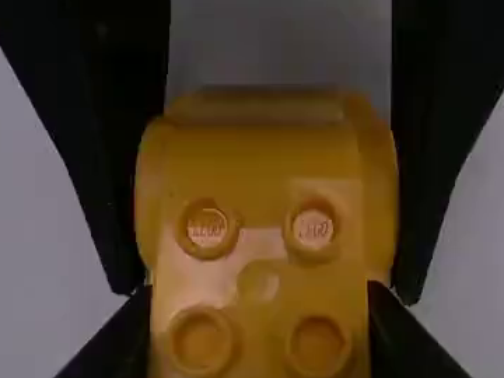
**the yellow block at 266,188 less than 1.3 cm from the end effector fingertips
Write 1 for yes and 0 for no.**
0

